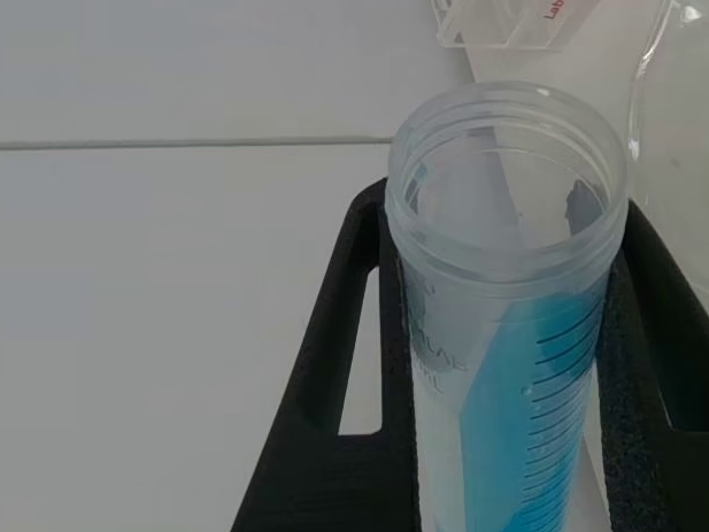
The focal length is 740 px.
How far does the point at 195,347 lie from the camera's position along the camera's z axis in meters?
0.387

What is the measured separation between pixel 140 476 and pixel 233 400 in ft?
0.177

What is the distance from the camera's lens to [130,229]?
15.76 inches

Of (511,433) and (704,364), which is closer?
(704,364)

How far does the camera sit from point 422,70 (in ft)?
1.613

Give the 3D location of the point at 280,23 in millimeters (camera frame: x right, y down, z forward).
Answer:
(-46, -155, 475)

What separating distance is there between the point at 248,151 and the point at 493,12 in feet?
0.536

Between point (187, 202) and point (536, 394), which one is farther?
point (187, 202)

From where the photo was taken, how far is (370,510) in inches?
2.84

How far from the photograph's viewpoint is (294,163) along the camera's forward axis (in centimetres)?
44.1

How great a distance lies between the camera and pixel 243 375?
0.388 meters

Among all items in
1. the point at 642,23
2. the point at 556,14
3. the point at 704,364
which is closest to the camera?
the point at 704,364

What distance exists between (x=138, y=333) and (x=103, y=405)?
0.037 meters

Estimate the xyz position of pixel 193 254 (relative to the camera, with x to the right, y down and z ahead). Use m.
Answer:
(-0.084, -0.006, 0.405)

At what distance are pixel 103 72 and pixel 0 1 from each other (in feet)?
0.223

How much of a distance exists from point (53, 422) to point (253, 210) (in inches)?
5.74

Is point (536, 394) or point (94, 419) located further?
point (94, 419)

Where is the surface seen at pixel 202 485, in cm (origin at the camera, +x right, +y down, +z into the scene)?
(-7.0, 10.3, 36.4)

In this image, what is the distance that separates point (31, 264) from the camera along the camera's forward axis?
15.01 inches

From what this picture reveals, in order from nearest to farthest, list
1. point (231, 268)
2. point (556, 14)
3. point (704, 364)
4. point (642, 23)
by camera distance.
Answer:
point (704, 364) → point (642, 23) → point (556, 14) → point (231, 268)

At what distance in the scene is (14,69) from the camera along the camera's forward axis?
41.5 centimetres

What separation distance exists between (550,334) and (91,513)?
0.979 feet

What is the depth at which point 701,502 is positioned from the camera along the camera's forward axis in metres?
0.067
